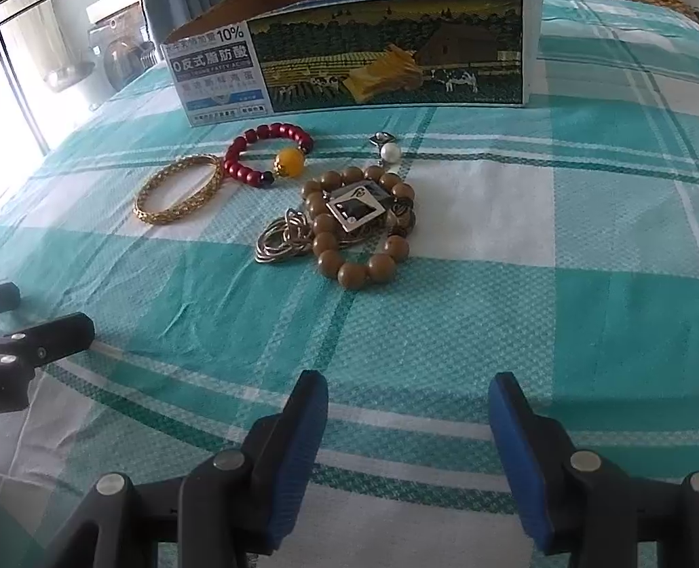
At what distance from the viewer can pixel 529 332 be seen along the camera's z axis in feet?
0.449

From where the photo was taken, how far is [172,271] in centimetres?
19.9

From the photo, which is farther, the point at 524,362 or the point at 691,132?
the point at 691,132

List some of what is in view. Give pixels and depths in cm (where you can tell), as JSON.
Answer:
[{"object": "open cardboard box", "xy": [360, 65], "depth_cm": 25.2}, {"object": "wooden bead bracelet", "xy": [360, 228]}, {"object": "red bead bracelet", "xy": [268, 153]}, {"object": "gold bangle", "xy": [178, 197]}]

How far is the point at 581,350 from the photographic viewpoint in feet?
0.416

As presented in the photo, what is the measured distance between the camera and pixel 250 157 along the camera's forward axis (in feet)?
0.858

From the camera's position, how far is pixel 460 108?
0.254 meters

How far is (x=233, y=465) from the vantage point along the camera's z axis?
0.077 m

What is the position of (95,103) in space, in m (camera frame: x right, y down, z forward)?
(-1.825, -1.213, 2.327)

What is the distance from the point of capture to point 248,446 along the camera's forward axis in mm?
88

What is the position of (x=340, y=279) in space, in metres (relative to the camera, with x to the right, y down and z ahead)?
(-0.004, -0.002, 0.164)

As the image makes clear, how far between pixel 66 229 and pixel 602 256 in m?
0.341

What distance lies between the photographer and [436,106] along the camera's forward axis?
0.858ft

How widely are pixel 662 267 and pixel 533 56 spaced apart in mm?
168

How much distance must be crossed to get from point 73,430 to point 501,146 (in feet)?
0.854

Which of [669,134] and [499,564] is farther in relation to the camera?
[669,134]

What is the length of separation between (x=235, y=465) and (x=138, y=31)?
265.0 centimetres

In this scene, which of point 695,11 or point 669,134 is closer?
point 669,134
